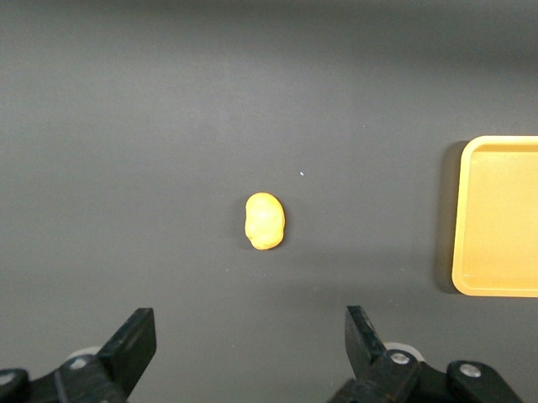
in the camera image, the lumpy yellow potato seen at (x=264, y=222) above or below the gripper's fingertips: Above.
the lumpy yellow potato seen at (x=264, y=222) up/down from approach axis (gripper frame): Up by 5 mm.
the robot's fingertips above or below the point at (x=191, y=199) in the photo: Below.
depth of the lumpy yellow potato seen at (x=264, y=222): 513 mm.
